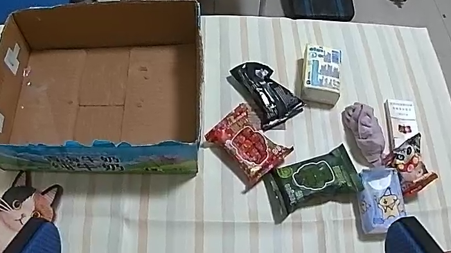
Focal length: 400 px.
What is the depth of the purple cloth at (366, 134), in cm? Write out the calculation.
True size ≈ 10.6 cm
Endpoints: (352, 104), (380, 163)
Size in pixels = √((380 − 352)² + (163 − 104)²) = 65 px
Depth = focal length × true size / size in pixels = 400 × 10.6 / 65 = 65.2 cm
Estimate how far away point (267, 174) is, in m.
0.591
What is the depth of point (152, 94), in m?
0.646
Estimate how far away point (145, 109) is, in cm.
63.0
